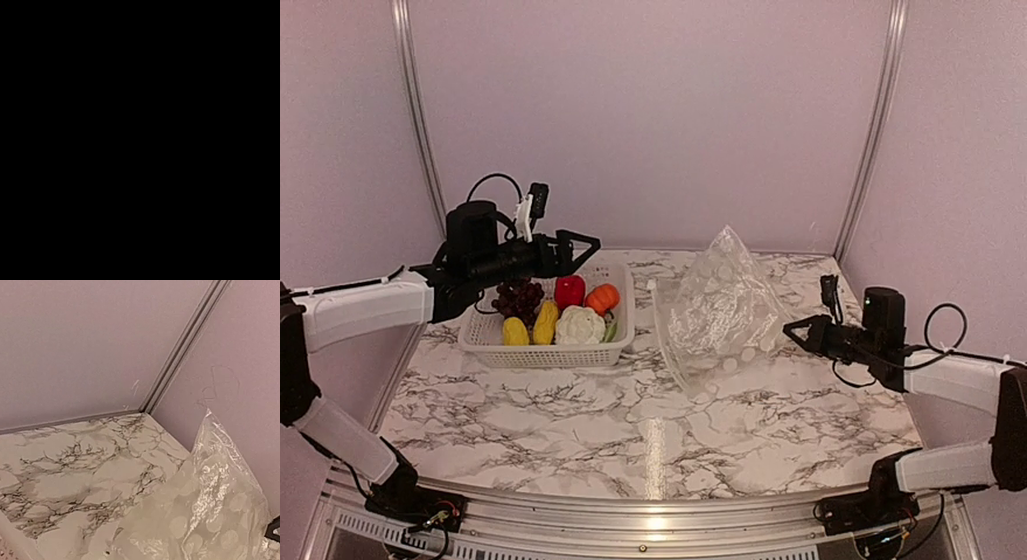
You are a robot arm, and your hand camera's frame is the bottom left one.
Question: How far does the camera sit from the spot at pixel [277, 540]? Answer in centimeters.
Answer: 40 centimeters, roughly.

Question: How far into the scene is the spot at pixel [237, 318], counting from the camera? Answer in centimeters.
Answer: I'd estimate 75 centimeters.

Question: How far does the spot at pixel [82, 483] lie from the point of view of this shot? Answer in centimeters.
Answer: Roughly 53 centimeters.

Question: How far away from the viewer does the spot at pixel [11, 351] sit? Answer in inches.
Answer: The depth is 18 inches.

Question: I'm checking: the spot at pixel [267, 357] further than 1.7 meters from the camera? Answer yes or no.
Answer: no

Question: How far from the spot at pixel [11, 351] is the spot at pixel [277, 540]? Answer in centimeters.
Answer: That's roughly 52 centimeters.

